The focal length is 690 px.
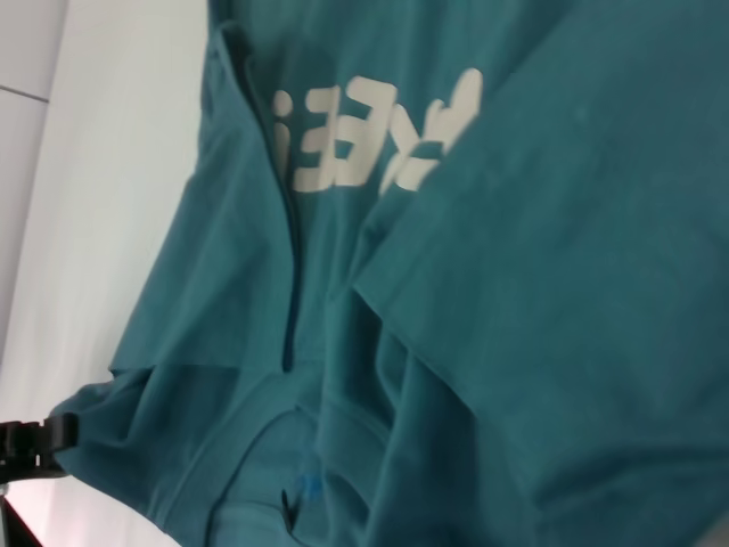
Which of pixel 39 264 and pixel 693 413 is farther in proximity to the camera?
pixel 39 264

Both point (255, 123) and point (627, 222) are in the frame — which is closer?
point (627, 222)

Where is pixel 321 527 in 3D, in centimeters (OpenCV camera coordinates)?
(-2.2, 11.2, 31.1)

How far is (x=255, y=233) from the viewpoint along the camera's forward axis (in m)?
0.372

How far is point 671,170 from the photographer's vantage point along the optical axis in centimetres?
21.1

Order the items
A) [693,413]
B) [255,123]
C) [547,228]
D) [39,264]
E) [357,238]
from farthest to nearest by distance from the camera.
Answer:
1. [39,264]
2. [255,123]
3. [357,238]
4. [547,228]
5. [693,413]

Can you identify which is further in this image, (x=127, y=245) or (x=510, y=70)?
(x=127, y=245)

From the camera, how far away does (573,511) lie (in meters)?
0.220

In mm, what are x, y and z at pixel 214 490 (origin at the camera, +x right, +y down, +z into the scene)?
(-88, 120, 390)

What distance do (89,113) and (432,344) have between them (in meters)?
0.540

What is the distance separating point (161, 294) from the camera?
0.418 meters

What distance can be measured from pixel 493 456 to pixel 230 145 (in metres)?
0.246

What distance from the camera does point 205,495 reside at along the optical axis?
1.289 feet

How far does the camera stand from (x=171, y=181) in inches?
19.99

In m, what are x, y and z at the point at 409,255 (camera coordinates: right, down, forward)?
(0.016, -0.008, 0.277)

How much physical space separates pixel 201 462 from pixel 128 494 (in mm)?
62

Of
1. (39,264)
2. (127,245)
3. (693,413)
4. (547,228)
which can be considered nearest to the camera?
(693,413)

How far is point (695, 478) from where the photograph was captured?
0.196 m

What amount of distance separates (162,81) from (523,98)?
38.1 centimetres

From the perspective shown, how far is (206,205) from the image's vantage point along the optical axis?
16.05 inches

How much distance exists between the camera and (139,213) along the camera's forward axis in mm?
547

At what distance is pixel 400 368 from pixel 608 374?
90 mm

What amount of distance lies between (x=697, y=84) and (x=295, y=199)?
0.210 metres
